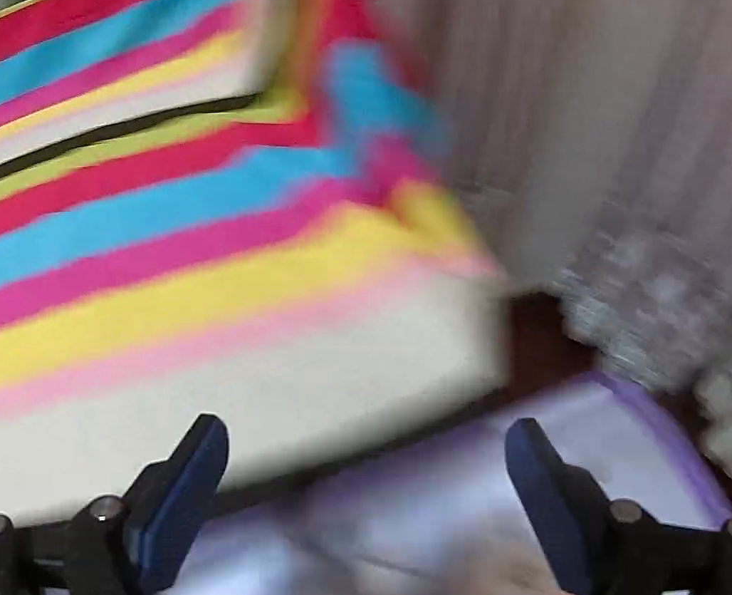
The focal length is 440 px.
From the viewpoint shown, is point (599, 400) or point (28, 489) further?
point (599, 400)

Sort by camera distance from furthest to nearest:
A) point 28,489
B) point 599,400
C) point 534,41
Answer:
point 534,41 → point 599,400 → point 28,489

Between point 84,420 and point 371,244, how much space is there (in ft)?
0.654

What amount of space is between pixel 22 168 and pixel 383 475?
462 millimetres

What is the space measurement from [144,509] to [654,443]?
0.842 ft

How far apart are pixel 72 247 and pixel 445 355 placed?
0.265m

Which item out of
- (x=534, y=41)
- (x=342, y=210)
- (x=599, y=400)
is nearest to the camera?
(x=599, y=400)

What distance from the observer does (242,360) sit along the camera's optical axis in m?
0.219

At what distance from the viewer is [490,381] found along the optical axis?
0.717ft

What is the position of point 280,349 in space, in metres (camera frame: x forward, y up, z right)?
(0.225, -0.027, -0.044)

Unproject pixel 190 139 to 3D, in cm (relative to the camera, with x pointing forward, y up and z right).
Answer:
(36.9, 14.8, -16.3)

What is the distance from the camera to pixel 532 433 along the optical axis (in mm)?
95

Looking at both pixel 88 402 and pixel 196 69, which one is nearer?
pixel 88 402

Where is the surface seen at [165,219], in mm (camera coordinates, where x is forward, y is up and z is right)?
(289, 57, -143)

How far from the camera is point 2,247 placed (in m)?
0.264

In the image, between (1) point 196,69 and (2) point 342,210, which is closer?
(2) point 342,210

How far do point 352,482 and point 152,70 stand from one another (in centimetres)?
57.7

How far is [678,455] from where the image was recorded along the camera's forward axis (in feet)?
0.640

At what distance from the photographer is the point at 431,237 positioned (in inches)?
10.88

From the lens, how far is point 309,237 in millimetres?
283

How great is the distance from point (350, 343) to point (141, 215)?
0.190m

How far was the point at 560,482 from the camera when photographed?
3.08 inches

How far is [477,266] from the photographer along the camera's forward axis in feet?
0.857
